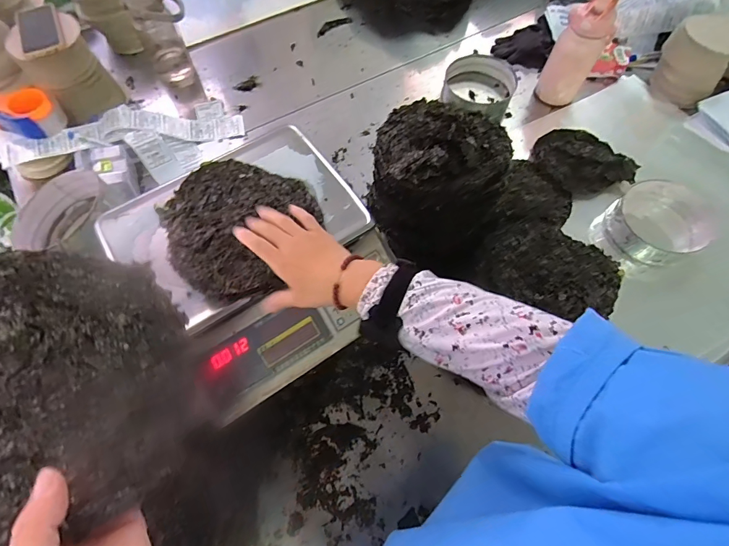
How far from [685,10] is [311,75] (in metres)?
1.058

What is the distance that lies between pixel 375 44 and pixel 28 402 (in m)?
1.272

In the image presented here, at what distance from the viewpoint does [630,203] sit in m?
0.985

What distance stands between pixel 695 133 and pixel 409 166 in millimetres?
1049

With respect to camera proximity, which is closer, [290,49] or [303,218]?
[303,218]

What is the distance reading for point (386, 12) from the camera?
1321 millimetres

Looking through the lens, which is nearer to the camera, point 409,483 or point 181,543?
point 181,543

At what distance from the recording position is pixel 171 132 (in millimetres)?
959

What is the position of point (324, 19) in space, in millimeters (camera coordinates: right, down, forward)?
(-125, -780, 1222)

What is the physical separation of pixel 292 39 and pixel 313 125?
1.143ft

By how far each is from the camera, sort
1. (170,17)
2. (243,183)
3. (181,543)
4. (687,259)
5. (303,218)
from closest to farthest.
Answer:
(181,543) → (303,218) → (243,183) → (687,259) → (170,17)

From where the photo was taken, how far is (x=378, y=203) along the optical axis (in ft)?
2.269

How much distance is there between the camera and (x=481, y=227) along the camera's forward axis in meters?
0.644

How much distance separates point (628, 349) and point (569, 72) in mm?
1036

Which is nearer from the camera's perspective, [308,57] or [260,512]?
[260,512]

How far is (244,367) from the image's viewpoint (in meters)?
0.520

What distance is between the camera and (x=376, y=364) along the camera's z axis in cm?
74.2

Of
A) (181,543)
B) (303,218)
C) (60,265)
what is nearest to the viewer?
(60,265)

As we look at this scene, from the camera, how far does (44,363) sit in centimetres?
25.3

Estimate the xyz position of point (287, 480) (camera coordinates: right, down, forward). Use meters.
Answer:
(-0.131, 0.353, 0.651)

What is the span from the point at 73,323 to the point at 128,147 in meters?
0.787

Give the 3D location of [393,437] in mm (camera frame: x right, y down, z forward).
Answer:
(51, 296, 696)

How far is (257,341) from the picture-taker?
1.740ft
